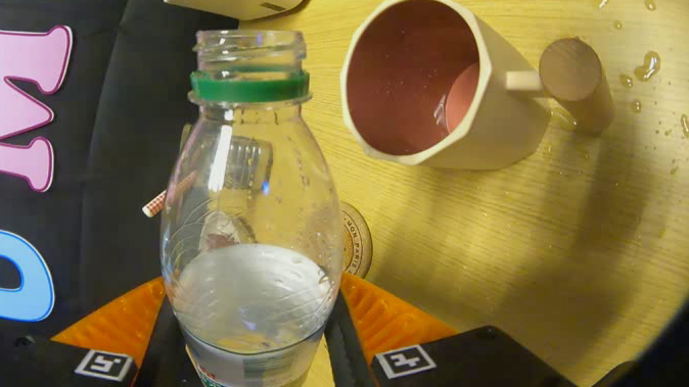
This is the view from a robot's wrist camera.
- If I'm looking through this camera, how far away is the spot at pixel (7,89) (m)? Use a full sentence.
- The depth of the spot at pixel (7,89) is 0.351 metres.
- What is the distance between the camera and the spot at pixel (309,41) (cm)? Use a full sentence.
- The spot at pixel (309,41) appears at a camera distance of 37.5 centimetres.
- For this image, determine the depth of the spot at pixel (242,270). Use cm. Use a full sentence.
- The spot at pixel (242,270) sits 8.5 centimetres from the camera.
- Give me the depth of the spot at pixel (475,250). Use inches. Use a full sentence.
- The distance between the lens and the spot at pixel (475,250) is 8.0 inches.
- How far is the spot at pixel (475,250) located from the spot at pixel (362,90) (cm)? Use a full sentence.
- Taking depth into account, the spot at pixel (475,250) and the spot at pixel (362,90) are 13.5 centimetres apart.
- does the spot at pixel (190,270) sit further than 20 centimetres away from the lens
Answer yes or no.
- No
